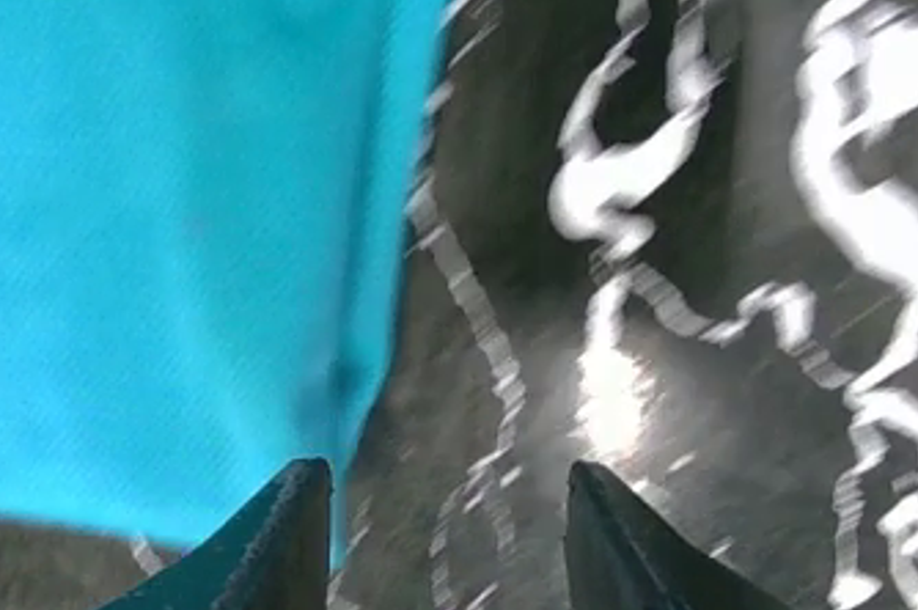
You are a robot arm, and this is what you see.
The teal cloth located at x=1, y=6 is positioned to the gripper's left.
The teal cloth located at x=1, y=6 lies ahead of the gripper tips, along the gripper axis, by 2.6 in.
